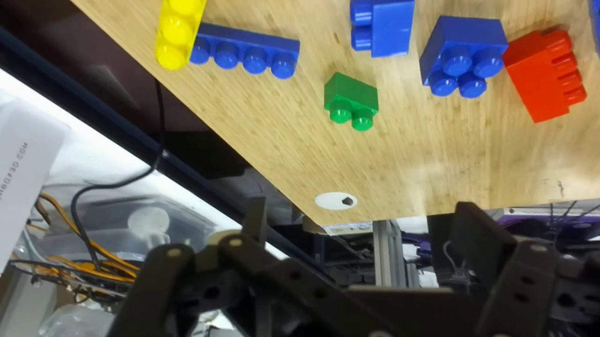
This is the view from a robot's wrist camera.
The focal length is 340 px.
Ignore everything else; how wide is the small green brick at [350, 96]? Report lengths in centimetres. 7.0
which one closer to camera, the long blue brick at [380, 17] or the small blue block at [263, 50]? long blue brick
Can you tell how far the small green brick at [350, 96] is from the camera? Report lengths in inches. 16.6
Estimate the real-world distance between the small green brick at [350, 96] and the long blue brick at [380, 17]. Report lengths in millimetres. 113
